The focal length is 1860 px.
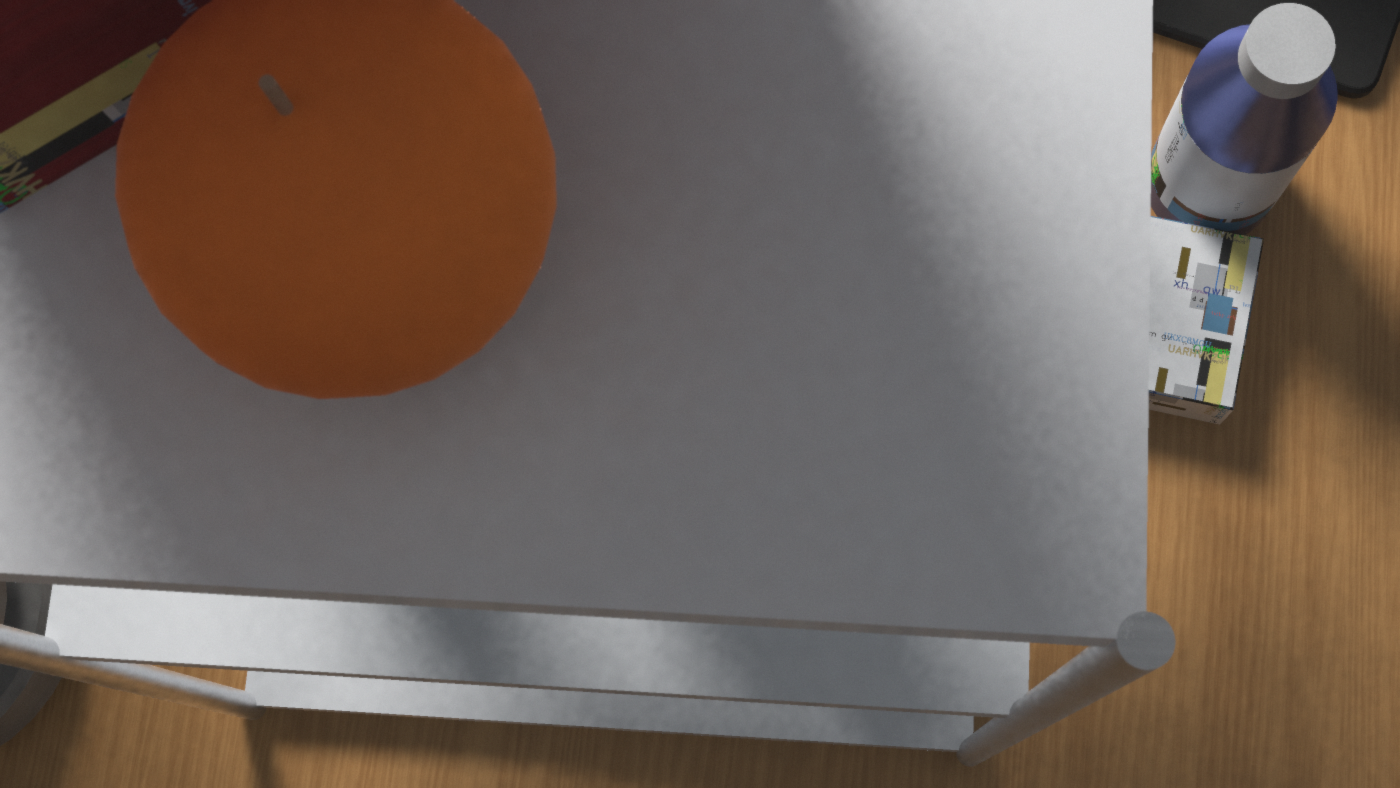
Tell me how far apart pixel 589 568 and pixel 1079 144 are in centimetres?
12.2

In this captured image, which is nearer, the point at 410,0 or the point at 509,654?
the point at 410,0

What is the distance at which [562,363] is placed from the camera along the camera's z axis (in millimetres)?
349

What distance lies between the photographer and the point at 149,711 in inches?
29.31

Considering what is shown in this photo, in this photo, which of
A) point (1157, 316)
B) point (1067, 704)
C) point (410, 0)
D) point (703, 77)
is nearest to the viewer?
point (410, 0)

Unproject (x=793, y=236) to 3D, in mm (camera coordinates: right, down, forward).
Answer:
(18, -30, 352)

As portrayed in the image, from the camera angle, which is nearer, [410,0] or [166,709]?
[410,0]

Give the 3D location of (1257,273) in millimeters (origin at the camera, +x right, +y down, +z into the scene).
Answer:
(219, -47, 731)

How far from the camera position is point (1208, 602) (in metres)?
0.73

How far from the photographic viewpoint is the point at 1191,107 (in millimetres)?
677

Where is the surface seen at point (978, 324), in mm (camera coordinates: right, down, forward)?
(52, -13, 346)

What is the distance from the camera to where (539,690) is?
0.72 meters

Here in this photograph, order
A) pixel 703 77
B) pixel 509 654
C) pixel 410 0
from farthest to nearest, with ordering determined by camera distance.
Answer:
1. pixel 509 654
2. pixel 703 77
3. pixel 410 0

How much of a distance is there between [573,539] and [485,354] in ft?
0.13

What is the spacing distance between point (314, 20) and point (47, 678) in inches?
20.06

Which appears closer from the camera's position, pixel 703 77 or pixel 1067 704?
pixel 703 77

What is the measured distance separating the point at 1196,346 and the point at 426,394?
0.45 metres

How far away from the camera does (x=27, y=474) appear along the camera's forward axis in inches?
13.80

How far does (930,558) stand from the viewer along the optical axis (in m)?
0.34

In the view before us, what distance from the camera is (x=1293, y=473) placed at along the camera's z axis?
738 mm

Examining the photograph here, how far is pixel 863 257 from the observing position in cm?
35.0

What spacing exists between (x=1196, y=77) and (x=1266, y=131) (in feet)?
0.11
